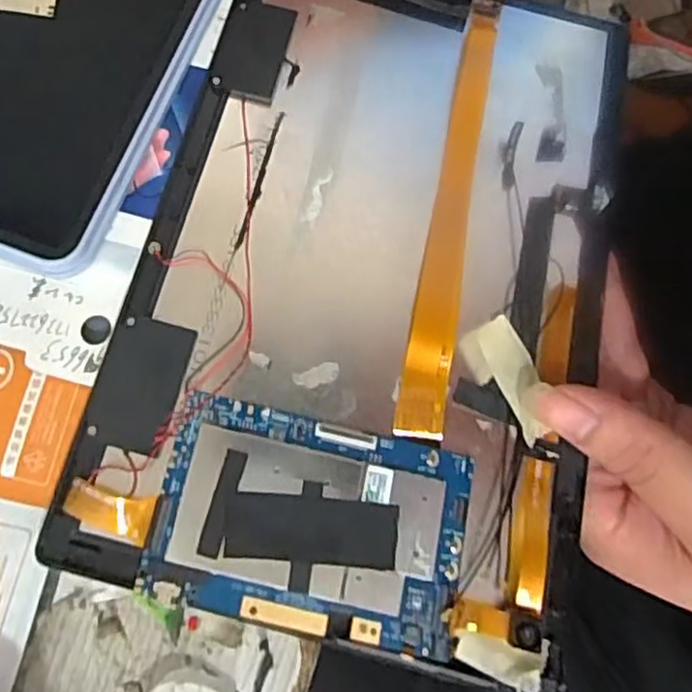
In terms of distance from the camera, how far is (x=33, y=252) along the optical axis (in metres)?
0.207

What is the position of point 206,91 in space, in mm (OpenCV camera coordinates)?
(-53, -97, 235)

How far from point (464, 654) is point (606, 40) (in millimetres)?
223

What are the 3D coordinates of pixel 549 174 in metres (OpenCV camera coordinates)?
(0.075, -0.065, 0.245)

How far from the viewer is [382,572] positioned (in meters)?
0.219

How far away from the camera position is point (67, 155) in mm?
223

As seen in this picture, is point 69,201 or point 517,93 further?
point 517,93

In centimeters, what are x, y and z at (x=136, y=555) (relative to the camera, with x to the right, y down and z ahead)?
(-6.2, 5.8, 21.2)

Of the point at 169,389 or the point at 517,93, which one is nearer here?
the point at 169,389

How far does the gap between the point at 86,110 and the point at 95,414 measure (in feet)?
0.353

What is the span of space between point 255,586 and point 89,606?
55mm

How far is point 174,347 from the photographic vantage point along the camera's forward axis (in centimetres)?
21.7

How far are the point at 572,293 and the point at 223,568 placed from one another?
144 millimetres

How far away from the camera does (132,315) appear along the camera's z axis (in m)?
0.219

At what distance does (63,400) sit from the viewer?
0.722ft

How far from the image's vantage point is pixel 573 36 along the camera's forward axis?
0.832ft

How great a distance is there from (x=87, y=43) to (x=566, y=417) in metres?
0.212

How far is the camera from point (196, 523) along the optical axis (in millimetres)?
212

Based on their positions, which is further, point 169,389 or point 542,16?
point 542,16

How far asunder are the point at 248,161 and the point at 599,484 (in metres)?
0.159

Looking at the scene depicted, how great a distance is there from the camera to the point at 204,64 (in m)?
0.239
